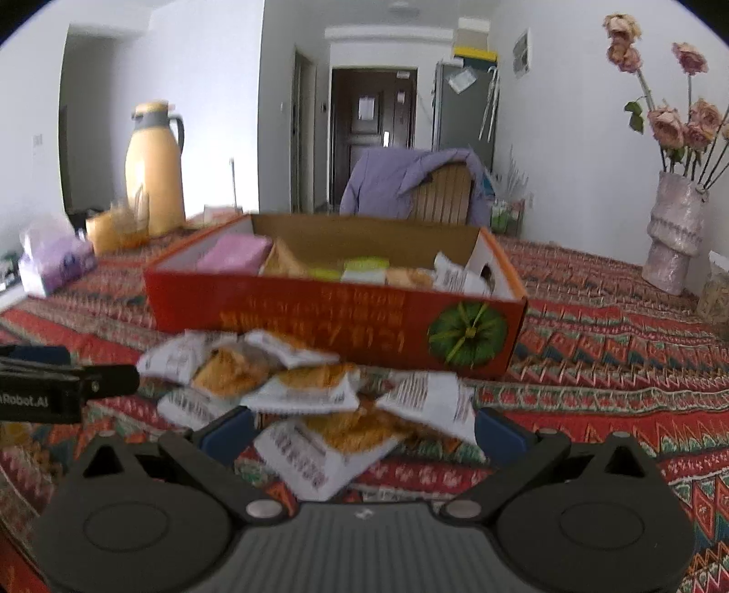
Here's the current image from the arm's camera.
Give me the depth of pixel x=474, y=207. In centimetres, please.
113.3
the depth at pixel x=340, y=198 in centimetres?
462.5
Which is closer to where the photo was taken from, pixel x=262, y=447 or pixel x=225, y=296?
pixel x=262, y=447
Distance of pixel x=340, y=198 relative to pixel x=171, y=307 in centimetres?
473.8
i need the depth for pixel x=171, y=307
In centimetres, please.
27.3
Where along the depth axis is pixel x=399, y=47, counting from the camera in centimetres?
336.4
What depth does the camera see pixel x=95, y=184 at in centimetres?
263.1
